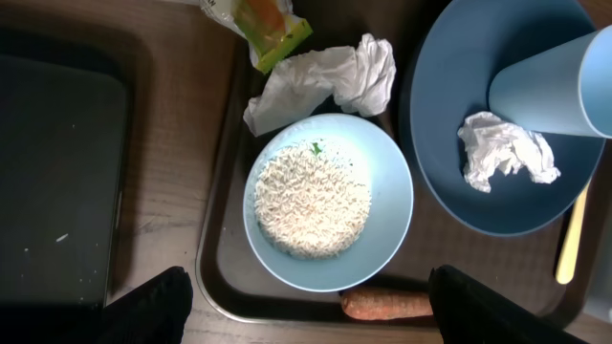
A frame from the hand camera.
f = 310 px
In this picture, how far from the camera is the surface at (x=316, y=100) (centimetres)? 22.1 centimetres from the camera.
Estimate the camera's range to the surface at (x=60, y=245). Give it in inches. The camera is 8.0 inches from the surface at (x=60, y=245).
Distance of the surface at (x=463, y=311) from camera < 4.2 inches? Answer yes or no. yes
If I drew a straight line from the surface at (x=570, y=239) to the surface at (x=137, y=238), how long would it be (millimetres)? 413 millimetres or so.
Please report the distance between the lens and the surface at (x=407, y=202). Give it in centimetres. About 22.1 centimetres from the camera.
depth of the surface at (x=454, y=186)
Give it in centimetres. That's 27.9 centimetres.
